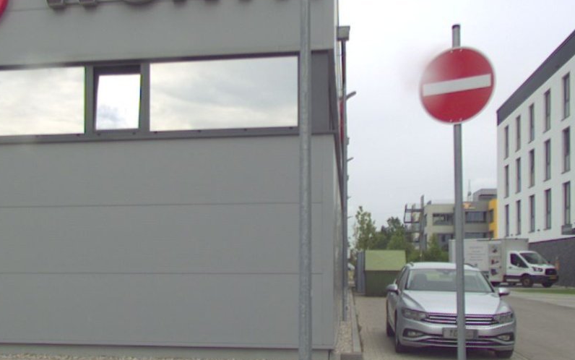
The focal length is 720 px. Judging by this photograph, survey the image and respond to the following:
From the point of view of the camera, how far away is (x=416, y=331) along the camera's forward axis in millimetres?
11194

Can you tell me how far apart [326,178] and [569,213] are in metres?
37.9

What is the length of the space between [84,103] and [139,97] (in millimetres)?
866

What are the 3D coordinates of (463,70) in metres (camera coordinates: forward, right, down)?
(5.89, 1.36, -0.82)

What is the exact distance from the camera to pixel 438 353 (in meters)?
11.6

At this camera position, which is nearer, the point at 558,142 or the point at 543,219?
the point at 558,142

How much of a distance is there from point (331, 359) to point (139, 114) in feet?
15.0

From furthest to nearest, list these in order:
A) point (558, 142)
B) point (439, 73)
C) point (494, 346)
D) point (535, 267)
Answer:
1. point (558, 142)
2. point (535, 267)
3. point (494, 346)
4. point (439, 73)

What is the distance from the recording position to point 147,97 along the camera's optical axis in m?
11.0

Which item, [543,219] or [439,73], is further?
[543,219]

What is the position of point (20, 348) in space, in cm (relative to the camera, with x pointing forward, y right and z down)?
(1061, -411, 250)

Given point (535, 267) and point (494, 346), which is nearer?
point (494, 346)

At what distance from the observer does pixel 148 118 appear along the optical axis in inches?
429

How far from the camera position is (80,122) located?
11.0 metres

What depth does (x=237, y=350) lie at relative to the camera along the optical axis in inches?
409

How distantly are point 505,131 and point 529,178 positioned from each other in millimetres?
9462

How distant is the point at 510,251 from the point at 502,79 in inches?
1605

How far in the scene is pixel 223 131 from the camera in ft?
35.4

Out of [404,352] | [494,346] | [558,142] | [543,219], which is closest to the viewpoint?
[494,346]

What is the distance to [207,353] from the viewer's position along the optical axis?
34.1ft

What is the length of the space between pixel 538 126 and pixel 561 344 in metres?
40.5

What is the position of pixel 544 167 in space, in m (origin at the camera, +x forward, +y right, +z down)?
(50.13, 17.00, -0.68)

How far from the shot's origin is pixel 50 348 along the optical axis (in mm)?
10587
